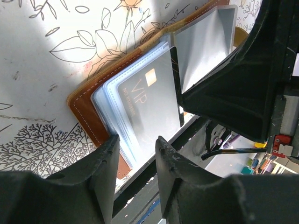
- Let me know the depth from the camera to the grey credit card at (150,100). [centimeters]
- 15.9 centimeters.
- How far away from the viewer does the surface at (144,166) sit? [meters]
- The camera is 0.220 meters from the surface at (144,166).
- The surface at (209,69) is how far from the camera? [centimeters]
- Depth: 21.3 centimeters.
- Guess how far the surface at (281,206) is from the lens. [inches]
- Roughly 1.2 inches.
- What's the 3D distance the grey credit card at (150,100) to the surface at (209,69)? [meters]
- About 0.089 meters.
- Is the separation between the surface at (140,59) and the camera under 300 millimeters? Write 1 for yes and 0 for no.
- 1
